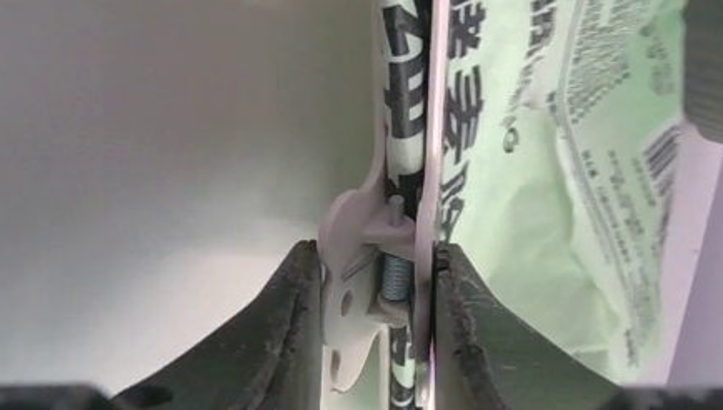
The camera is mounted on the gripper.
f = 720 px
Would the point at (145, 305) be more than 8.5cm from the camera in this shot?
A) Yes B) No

A) Yes

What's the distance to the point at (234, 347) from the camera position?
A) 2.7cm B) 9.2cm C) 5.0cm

B) 9.2cm

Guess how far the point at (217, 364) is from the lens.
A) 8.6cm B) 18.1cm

A) 8.6cm

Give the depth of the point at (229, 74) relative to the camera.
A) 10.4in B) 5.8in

B) 5.8in

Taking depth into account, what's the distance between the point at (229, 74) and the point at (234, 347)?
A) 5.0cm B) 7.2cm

B) 7.2cm

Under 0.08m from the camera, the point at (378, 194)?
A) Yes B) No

B) No

